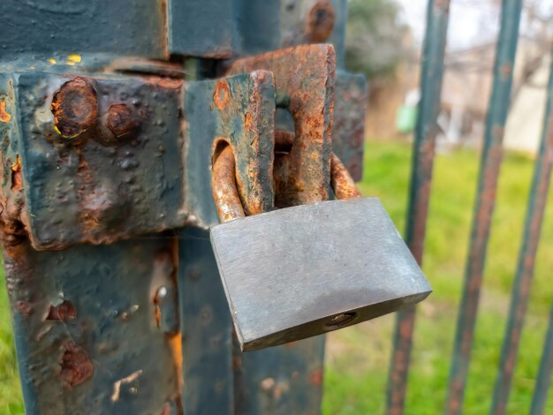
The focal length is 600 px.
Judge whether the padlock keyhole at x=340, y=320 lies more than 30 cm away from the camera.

No.

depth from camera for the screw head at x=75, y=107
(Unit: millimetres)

It's roughly 142 mm from the lens.

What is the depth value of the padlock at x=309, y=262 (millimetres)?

It's roughly 142 mm from the lens.

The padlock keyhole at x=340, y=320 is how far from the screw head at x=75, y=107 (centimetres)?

8.0 cm

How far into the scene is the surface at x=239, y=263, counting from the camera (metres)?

Around 0.139 m.

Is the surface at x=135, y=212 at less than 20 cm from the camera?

Yes.

